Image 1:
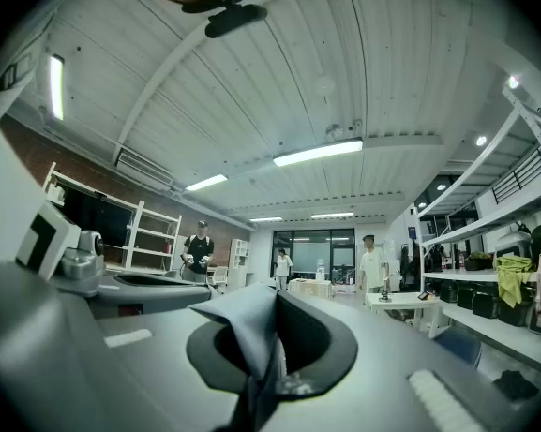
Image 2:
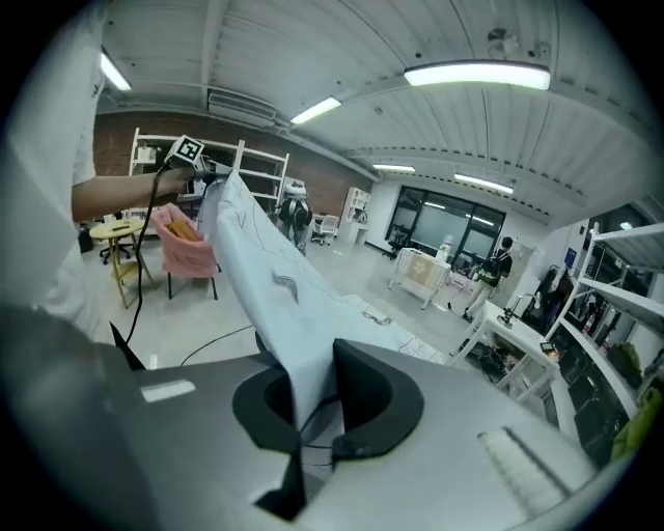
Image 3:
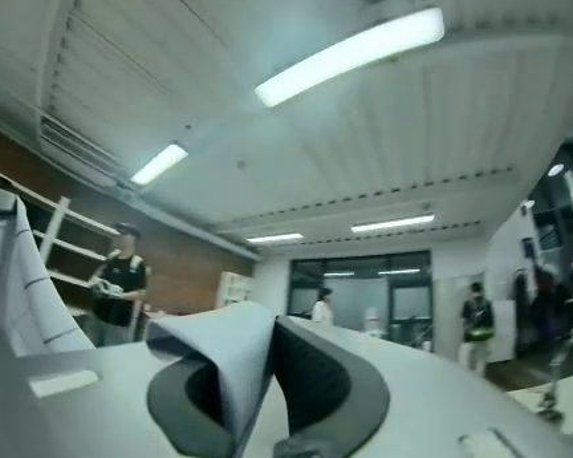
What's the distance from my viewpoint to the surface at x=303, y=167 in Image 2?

About 3.78 metres from the camera.

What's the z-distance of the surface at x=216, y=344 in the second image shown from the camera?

The surface at x=216, y=344 in the second image shown sits about 0.96 metres away.

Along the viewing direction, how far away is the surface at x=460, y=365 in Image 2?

1.30 metres, roughly.

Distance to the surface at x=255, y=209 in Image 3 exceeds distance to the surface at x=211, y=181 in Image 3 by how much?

Something like 0.74 metres.

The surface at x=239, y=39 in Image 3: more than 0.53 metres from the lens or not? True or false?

True

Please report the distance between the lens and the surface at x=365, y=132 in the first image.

About 1.54 metres from the camera.

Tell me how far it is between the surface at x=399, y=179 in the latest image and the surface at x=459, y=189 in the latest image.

Best guess: 0.86 metres.

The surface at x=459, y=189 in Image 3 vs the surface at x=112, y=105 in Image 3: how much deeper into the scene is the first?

Depth difference is 0.71 metres.

